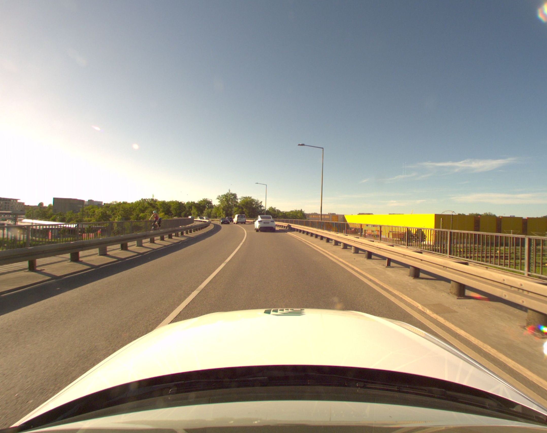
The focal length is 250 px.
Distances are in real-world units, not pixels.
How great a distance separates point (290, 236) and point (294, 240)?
320cm

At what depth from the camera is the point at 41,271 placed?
6717 millimetres

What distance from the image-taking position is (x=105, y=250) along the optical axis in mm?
9475

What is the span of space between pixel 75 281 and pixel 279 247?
7.90m

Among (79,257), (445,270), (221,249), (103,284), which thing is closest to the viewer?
(445,270)

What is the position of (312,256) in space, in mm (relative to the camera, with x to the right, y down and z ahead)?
(1504, 1478, 9362)

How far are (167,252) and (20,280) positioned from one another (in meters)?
5.19

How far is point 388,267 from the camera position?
6.65 metres

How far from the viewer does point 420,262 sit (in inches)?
193

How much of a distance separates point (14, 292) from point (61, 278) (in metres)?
1.15

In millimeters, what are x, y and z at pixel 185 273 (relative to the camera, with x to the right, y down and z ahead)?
(-2385, 1522, 6875)

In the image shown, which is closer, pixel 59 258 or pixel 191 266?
pixel 191 266

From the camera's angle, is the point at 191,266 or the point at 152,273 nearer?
the point at 152,273

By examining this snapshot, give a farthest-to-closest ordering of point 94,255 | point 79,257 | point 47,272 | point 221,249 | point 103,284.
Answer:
point 221,249, point 94,255, point 79,257, point 47,272, point 103,284

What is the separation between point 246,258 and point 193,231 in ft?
49.2

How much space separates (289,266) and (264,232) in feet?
52.1

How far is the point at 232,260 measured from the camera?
860 centimetres

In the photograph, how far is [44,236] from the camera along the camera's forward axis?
1013 centimetres

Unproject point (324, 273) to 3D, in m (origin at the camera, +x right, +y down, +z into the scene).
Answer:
(1.37, 1.50, 6.56)

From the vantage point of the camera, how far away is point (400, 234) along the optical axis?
11158mm

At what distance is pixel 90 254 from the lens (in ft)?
31.0

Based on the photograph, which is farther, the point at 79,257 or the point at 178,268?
the point at 79,257

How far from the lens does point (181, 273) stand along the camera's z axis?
22.5 ft
